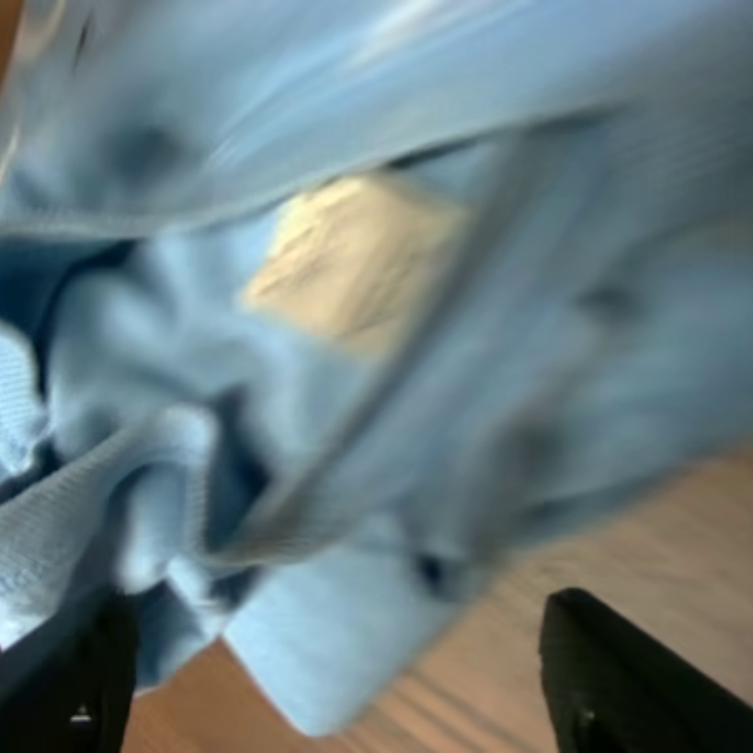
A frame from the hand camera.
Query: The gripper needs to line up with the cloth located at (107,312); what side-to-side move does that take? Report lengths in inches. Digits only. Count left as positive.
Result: 1.9
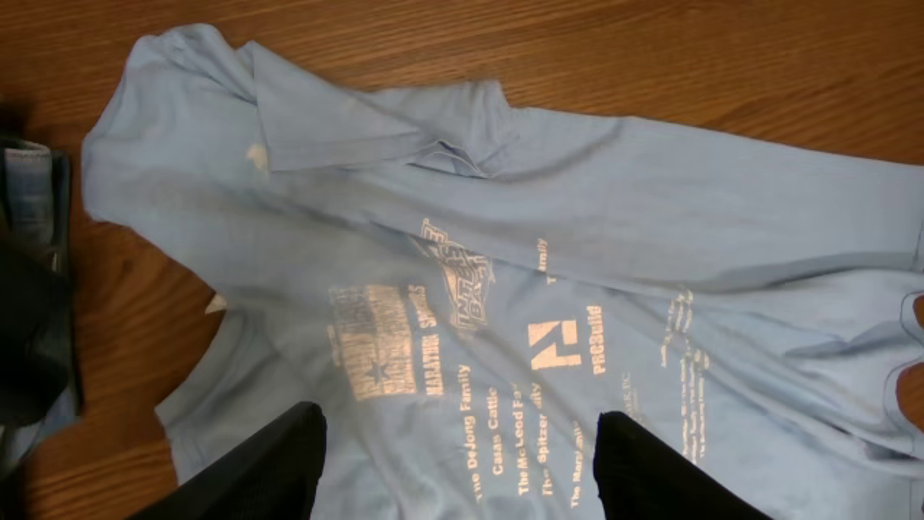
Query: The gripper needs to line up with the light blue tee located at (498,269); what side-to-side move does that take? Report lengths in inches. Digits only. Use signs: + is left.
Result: -1.0
